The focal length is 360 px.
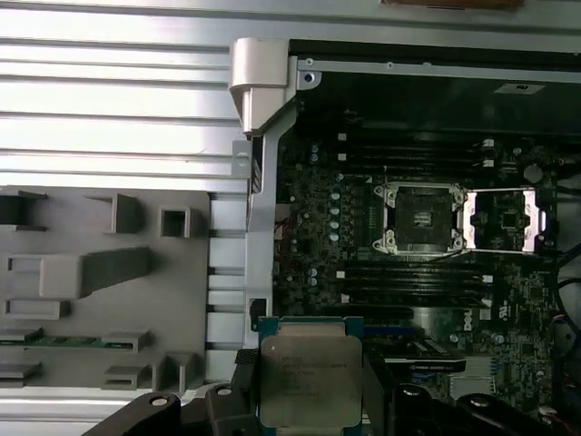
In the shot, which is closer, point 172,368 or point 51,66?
point 172,368

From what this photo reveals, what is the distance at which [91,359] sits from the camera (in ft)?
1.215

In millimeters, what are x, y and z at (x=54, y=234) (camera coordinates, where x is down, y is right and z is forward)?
(14, -244, 373)

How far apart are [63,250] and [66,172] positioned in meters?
0.084

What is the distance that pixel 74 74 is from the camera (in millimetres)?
386

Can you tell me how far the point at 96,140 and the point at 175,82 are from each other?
10.5cm

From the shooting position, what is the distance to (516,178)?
372 millimetres

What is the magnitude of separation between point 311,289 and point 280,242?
5.8 cm

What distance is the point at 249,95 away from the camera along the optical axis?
0.736 feet

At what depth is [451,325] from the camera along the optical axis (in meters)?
0.367

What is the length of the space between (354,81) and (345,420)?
0.647ft

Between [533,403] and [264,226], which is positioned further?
[533,403]

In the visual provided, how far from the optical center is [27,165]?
0.382m

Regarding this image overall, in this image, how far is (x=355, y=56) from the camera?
21.9cm

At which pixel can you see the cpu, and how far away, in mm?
(310,379), 149 mm

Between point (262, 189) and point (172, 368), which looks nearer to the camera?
point (262, 189)

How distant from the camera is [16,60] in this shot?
385 millimetres

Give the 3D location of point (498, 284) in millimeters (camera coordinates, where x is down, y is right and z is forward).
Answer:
(65, 217, 369)
